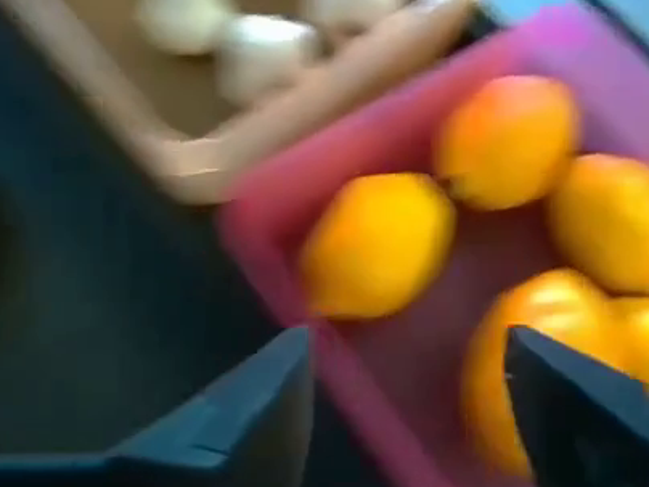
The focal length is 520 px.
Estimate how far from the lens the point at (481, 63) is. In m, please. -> Looks like 0.220 metres.
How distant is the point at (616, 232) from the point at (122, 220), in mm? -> About 214 millimetres apart.
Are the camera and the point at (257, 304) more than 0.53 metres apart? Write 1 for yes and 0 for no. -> 0
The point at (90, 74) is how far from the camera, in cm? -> About 19.2 centimetres from the camera.
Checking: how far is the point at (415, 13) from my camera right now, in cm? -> It's about 21.3 centimetres away.
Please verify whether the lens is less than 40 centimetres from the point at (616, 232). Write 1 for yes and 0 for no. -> 1
